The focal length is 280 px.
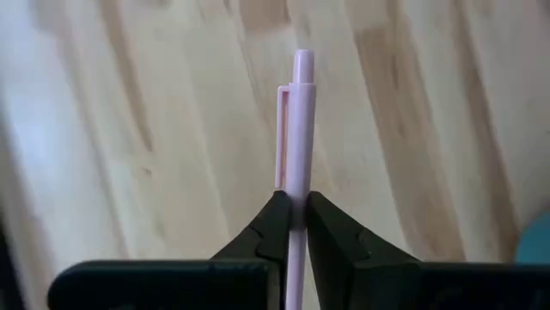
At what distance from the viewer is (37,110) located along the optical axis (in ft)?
0.758

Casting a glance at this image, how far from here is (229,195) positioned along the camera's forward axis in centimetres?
22.4

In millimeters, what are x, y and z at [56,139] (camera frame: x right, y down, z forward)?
(-184, -15, 230)

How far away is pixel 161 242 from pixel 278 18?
20.4 cm

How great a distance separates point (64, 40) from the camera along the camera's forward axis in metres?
0.230

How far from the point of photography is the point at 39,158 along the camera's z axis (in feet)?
0.757

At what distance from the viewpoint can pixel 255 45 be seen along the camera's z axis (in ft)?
0.733

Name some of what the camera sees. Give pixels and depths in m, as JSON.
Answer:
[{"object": "pale pink pen", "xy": [296, 129], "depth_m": 0.098}]

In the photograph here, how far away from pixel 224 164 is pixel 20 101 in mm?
182

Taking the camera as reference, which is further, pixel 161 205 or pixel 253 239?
pixel 161 205

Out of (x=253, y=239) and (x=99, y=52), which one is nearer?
(x=253, y=239)

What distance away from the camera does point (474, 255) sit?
21.1 cm

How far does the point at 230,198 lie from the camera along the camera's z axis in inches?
8.81

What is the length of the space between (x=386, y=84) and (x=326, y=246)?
0.181 metres

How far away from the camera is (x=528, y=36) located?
0.214m

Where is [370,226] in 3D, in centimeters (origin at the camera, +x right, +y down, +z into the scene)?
(7.3, 5.4, 21.6)

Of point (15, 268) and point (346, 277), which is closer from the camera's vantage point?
point (346, 277)

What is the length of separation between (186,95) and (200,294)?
0.212m
